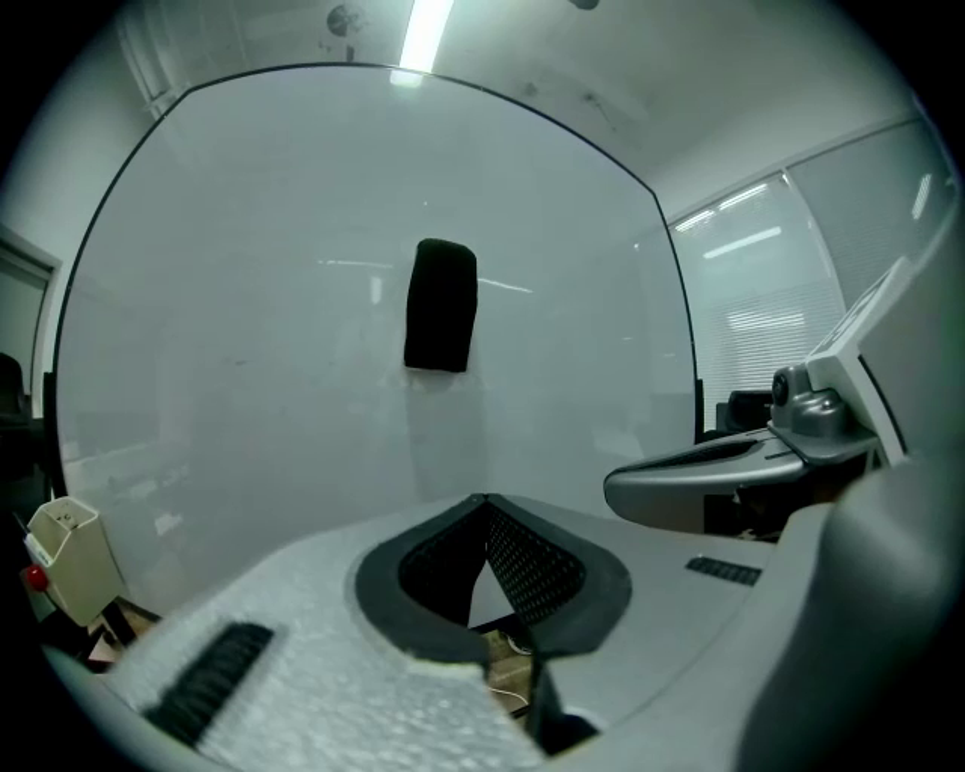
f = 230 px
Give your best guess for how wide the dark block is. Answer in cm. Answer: Around 6.0 cm
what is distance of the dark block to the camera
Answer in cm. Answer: Around 19.1 cm
